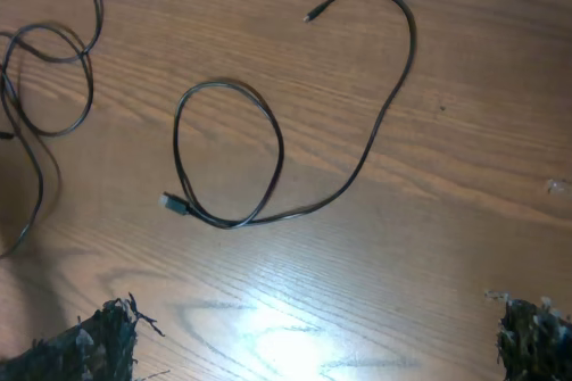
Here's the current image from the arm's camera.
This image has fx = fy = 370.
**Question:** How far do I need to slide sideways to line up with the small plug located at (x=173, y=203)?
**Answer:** Something like 17.0 centimetres left.

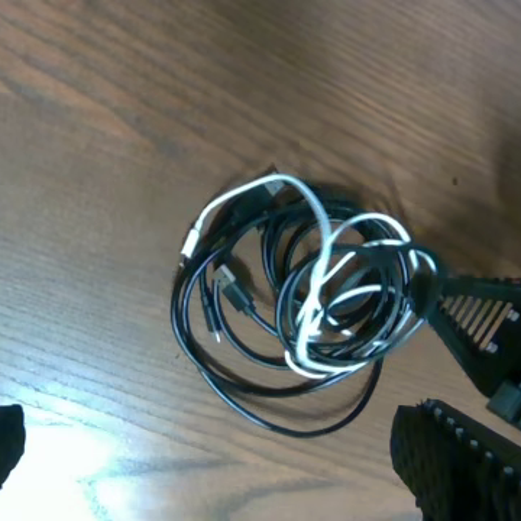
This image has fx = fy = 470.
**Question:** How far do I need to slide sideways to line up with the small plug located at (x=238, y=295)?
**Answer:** Something like 1.9 centimetres right.

